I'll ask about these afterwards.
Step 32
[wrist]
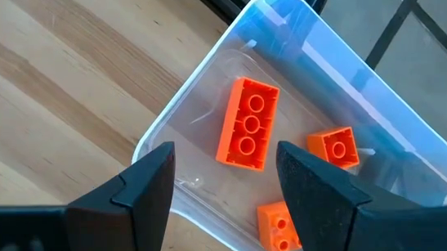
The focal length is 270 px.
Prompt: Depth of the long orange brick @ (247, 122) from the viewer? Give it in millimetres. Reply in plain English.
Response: Somewhere near 203 mm.

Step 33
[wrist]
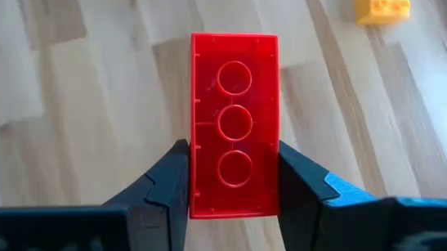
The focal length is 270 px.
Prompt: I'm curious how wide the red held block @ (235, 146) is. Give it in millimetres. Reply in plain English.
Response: 30 mm or so.

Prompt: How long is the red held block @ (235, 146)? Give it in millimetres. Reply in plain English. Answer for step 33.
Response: I make the red held block @ (235, 146) about 63 mm.

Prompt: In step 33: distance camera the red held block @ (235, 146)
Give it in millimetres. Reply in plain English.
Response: I'd say 92 mm.

